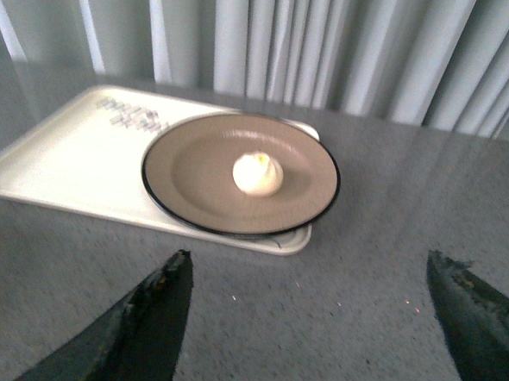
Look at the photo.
Would the fingers be to the right of the taupe plate near (187, 164) in this picture?
yes
The cream-white tray near (77, 162) is the destination. Which way should the taupe plate near (187, 164) be pushed: left or right?
left
